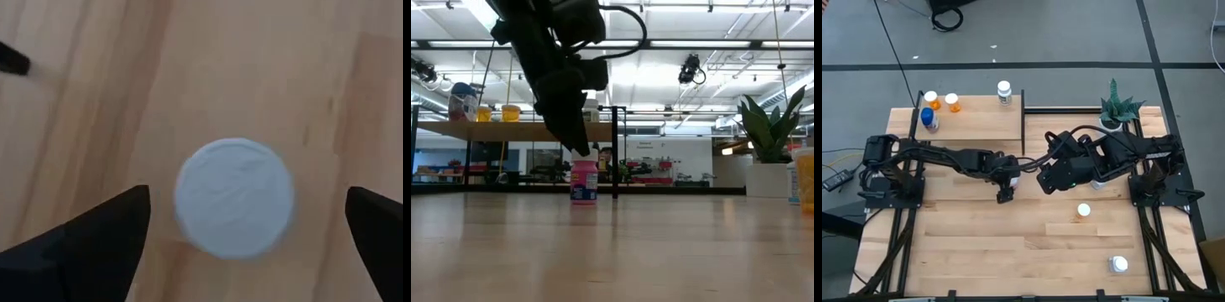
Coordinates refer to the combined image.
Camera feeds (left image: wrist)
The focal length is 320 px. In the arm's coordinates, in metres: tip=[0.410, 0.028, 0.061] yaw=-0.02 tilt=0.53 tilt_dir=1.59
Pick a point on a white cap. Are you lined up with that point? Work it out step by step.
White cap: at (234, 197)
Going straight down, the gripper lands at: (255, 204)
Gap right in the image ≈ -0.007 m
Gap up in the image ≈ 0.002 m
Image right, in the arm's axes = (cos(yaw), sin(yaw)) = (cos(-0.02), sin(-0.02)) = (1.000, -0.020)
Image up, in the arm's axes = (-sin(yaw), cos(yaw)) = (0.020, 1.000)
Move = gap right × image right + gap up × image up = -0.007 × (1.000, -0.020) + 0.002 × (0.020, 1.000) = (-0.007, 0.002) m
New position = tip + move = (0.410, 0.028) + (-0.007, 0.002) = (0.403, 0.030) m
Length of the move = √((-0.007)² + 0.002²) = 0.007 m
Lined up (within 0.02 m)? 0.007 < 0.02, so yes
